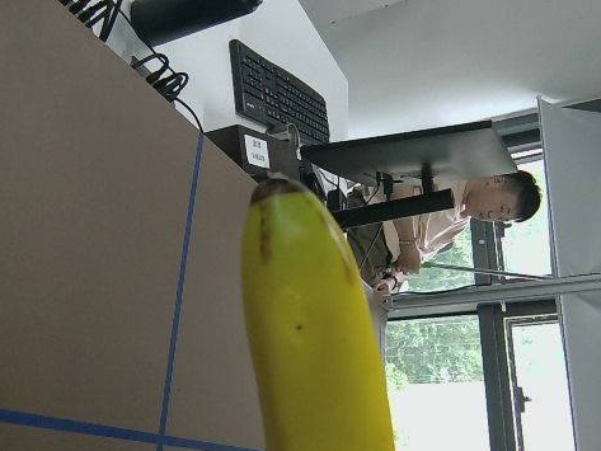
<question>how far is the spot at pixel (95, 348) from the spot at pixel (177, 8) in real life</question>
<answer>About 0.509 m apart.</answer>
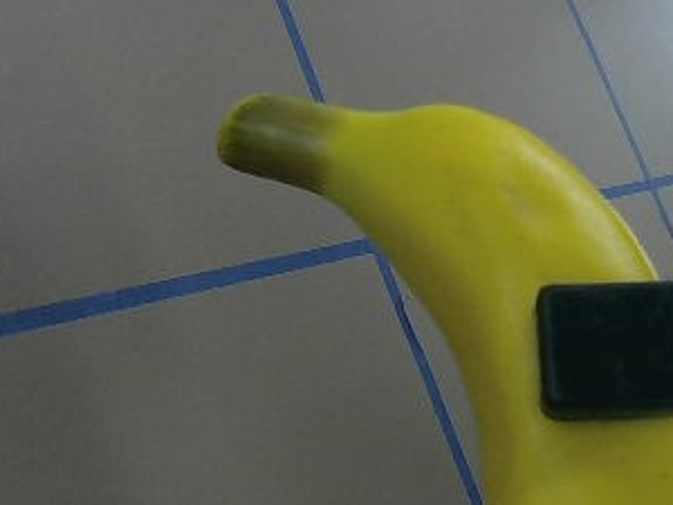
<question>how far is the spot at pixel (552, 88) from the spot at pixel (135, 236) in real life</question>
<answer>About 0.478 m apart.</answer>
